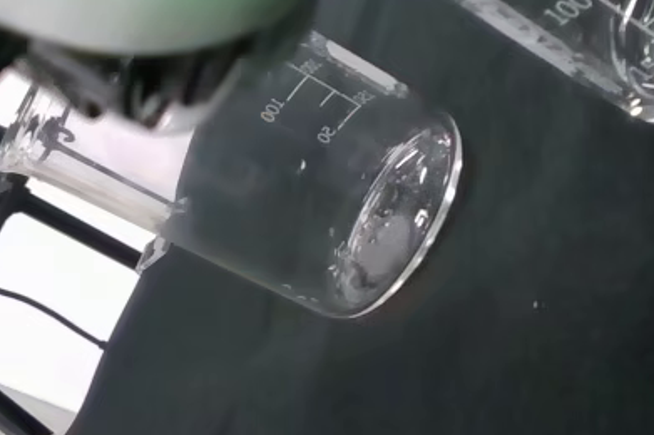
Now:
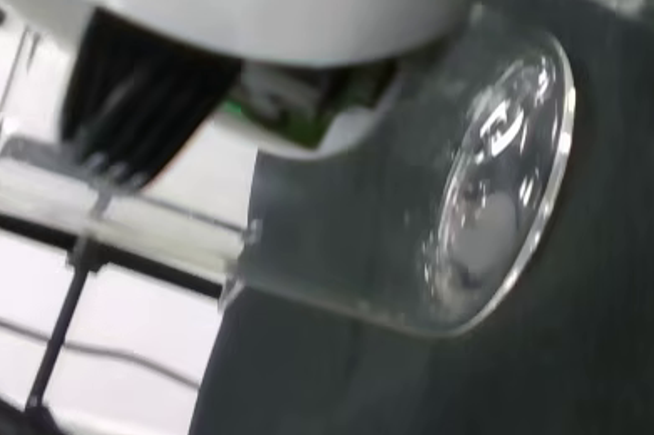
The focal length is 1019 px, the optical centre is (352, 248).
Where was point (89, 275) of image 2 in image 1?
[7, 219]
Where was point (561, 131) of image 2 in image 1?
[449, 184]
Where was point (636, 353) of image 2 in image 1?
[468, 348]
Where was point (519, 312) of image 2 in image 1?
[398, 309]
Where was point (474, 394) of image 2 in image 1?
[358, 363]
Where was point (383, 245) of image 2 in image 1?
[307, 245]
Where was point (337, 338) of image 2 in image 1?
[252, 309]
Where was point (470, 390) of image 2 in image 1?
[355, 360]
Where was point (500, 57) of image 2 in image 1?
[412, 126]
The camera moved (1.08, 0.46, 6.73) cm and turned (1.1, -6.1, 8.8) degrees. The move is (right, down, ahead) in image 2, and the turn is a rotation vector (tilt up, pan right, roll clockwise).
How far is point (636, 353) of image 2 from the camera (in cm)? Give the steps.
Same point in image 1: (468, 348)
Lens distortion: small
With the camera's turn undone = (468, 348) rotated by (-1.1, 6.1, -8.8) degrees = (595, 342)
Shift in x = 595 − 636 = -41 px
Pixels from centre = 595 − 352 = 243 px
Depth = (focal length × move right − pixels from centre × move ahead) ÷ shift = (1019 × 1.08 − 243 × 6.73) ÷ (-41) = (1100.52 − 1635.39) ÷ (-41) = -534.87 ÷ (-41) = 13.0 cm
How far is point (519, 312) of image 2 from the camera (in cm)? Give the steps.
Same point in image 1: (398, 309)
Lens distortion: small
With the camera's turn undone = (398, 309) rotated by (-1.1, 6.1, -8.8) degrees = (518, 313)
Shift in x = 518 − 519 = -1 px, too small to triangulate
Estimated depth ≈ 17.4 cm
